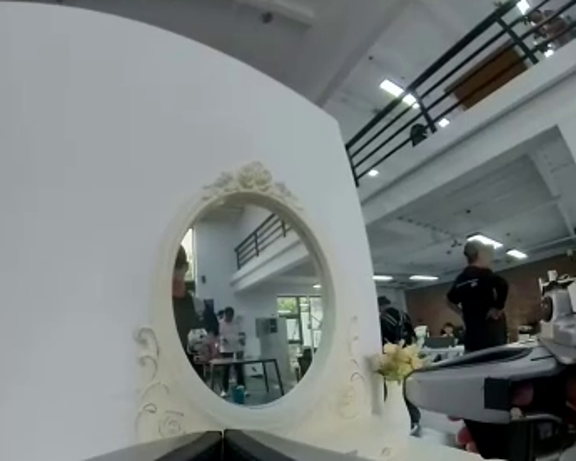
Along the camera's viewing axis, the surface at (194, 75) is 861mm out.
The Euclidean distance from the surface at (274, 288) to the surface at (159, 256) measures 317mm.
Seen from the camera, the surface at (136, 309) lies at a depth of 453mm.
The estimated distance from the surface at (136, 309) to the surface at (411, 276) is 6822mm.
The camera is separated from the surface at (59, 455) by 241mm.
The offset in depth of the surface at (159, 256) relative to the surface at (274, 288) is -157mm.
